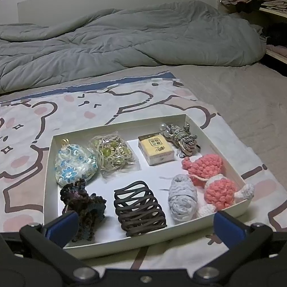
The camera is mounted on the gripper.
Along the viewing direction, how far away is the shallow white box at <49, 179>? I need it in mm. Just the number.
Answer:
350
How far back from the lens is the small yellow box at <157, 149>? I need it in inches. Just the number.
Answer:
16.5
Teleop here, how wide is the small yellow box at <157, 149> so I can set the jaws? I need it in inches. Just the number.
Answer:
2.4
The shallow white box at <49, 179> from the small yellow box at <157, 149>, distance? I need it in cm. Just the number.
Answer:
21.5
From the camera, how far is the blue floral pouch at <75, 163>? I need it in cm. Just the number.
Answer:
38.5
